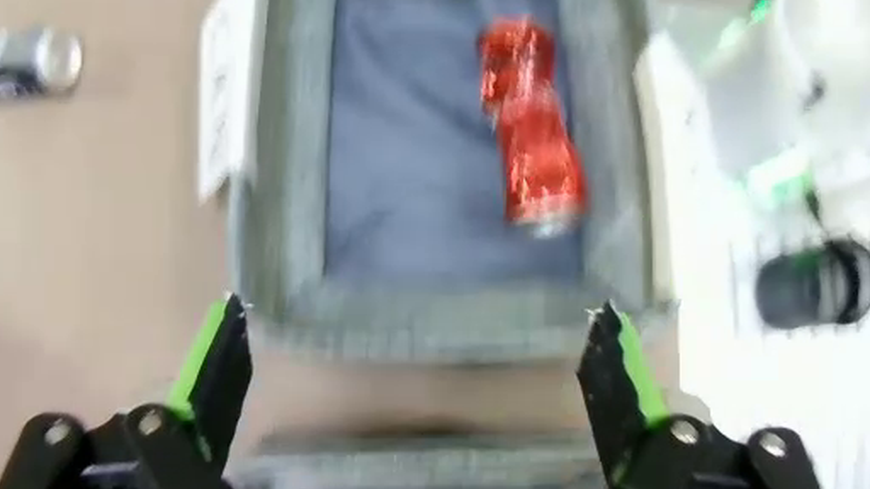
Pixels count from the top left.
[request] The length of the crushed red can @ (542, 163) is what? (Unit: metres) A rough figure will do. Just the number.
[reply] 0.13
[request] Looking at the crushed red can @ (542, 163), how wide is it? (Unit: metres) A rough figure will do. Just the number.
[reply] 0.04
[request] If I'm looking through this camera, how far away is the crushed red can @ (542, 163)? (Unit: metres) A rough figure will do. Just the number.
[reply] 0.34
